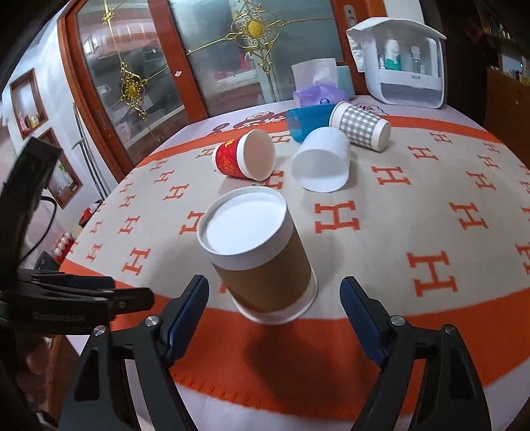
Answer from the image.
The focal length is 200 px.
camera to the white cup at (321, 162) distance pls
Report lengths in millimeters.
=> 217 millimeters.
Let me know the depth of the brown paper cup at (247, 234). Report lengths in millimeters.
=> 106 millimeters.
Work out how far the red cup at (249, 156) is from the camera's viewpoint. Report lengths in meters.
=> 0.258 meters.
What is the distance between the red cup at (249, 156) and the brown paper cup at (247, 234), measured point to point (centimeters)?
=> 18.2 centimeters.
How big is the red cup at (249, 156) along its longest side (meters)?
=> 0.091 meters.
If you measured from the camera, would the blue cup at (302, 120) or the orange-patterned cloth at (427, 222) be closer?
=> The orange-patterned cloth.
